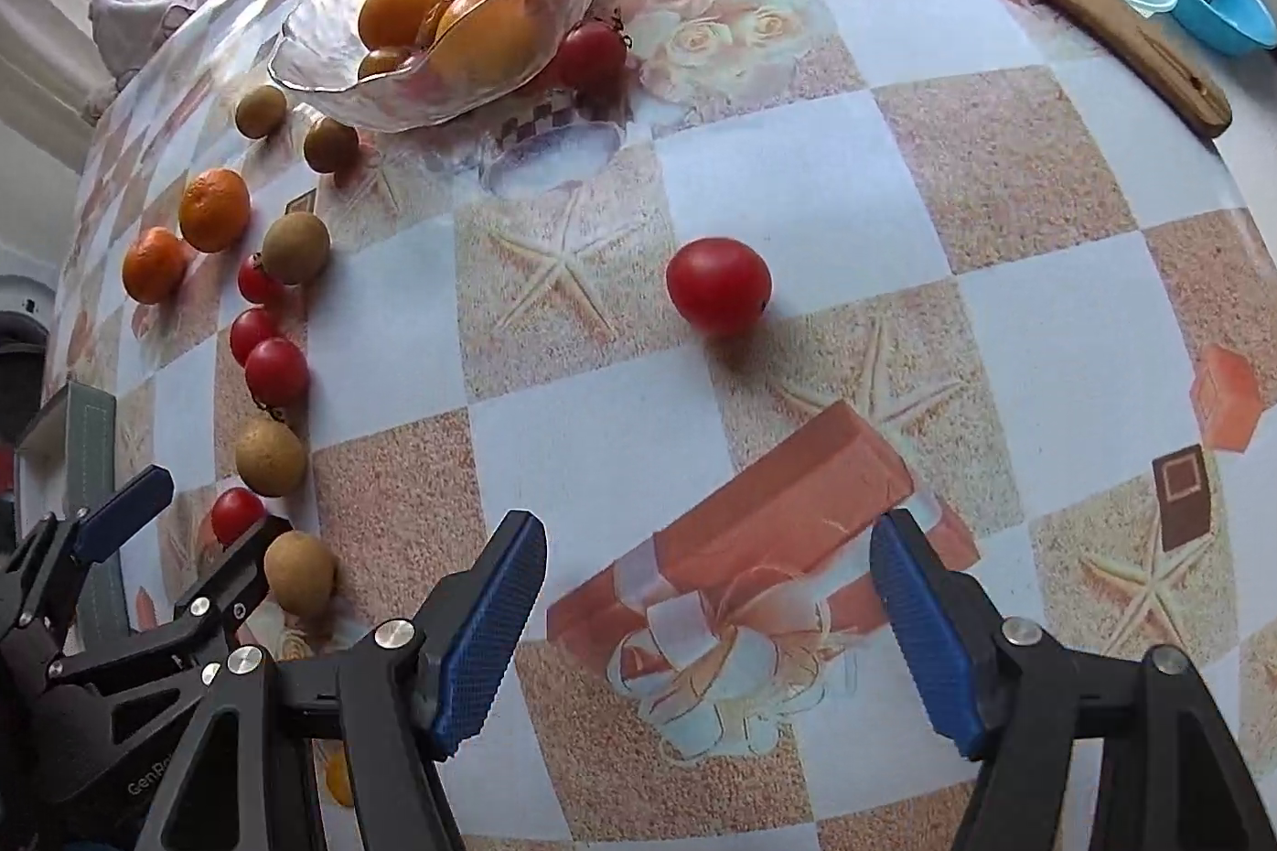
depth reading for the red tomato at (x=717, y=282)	120mm
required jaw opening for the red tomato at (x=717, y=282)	24mm
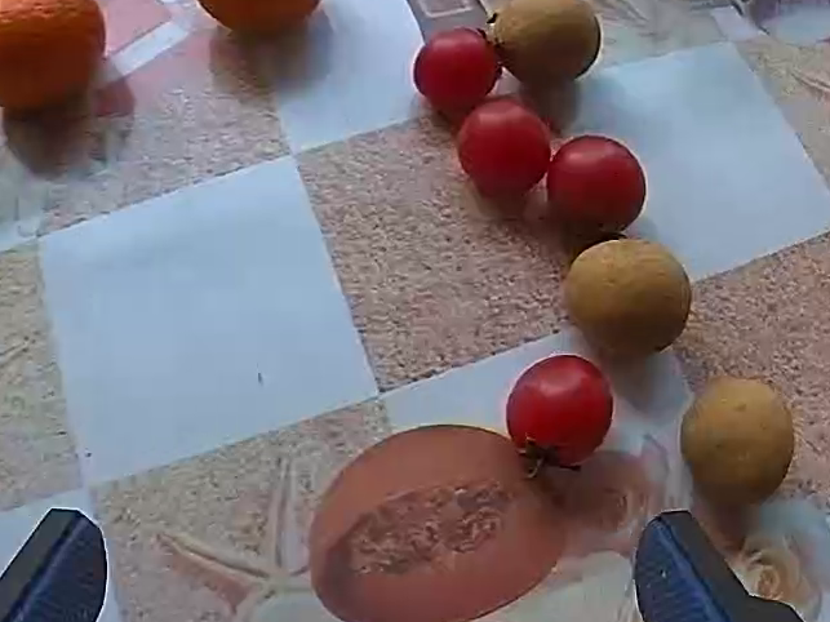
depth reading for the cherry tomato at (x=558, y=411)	147mm
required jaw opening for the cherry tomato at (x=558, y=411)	21mm
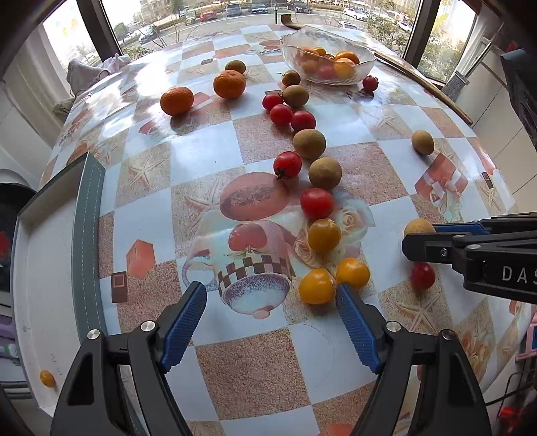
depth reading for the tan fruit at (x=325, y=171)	136mm
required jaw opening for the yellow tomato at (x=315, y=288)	21mm
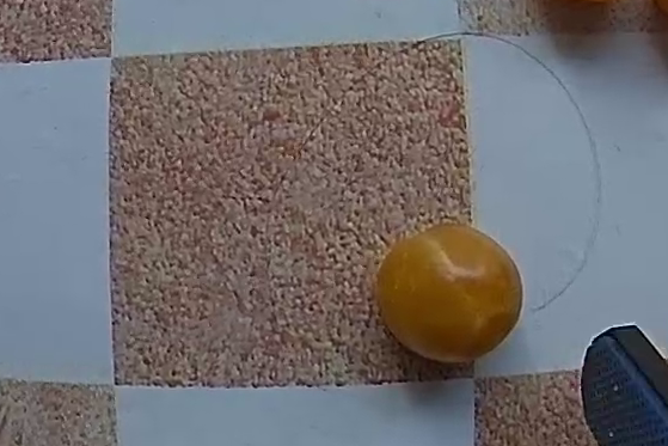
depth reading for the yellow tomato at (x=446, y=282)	110mm
